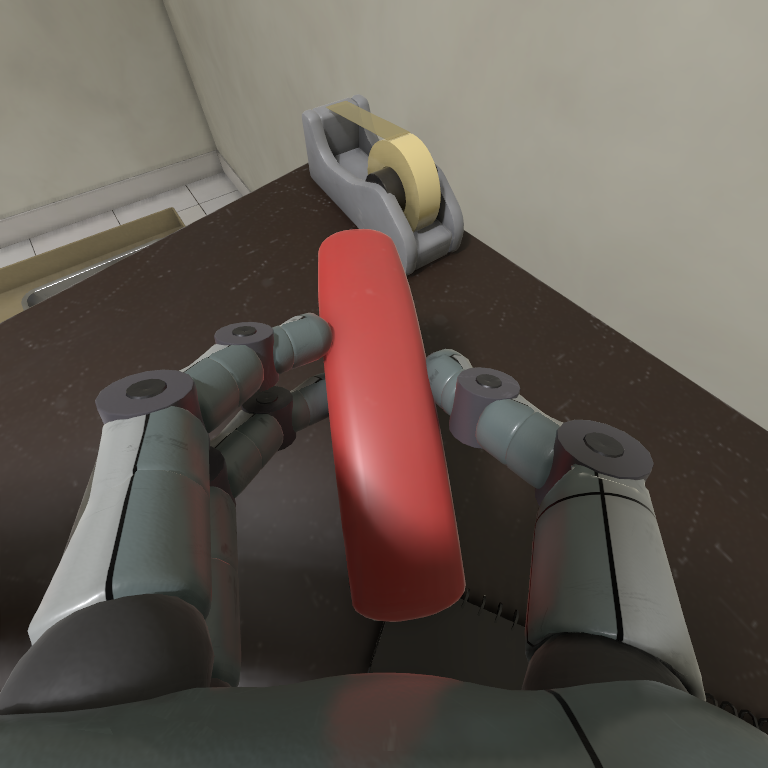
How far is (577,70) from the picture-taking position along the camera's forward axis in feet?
0.957

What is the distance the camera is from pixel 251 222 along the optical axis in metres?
0.299

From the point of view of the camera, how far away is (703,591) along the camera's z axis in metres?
0.187

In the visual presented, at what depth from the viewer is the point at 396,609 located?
0.313 feet

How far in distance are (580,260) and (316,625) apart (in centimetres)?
40.3

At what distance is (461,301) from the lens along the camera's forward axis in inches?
10.62

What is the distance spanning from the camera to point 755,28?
208 millimetres

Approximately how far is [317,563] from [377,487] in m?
0.111

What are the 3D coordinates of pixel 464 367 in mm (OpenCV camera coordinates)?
(27, -5, 117)

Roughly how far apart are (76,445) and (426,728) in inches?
10.21

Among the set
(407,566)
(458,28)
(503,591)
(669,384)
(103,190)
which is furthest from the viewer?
(103,190)

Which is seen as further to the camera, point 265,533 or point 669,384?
point 669,384

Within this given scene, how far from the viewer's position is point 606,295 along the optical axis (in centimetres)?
37.1

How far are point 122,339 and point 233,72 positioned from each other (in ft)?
3.402

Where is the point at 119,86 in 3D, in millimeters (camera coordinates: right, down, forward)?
(-875, -985, 1165)

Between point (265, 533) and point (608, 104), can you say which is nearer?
point (265, 533)

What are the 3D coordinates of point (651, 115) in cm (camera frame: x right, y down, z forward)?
(20.3, -20.4, 26.7)

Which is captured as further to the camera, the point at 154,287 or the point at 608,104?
the point at 608,104

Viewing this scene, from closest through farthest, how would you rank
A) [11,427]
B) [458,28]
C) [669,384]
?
[11,427] → [669,384] → [458,28]

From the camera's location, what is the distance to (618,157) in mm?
299

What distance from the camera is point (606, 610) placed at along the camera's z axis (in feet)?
0.161

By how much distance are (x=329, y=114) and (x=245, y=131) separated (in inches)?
40.27

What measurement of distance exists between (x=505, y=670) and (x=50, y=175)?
1.837 meters
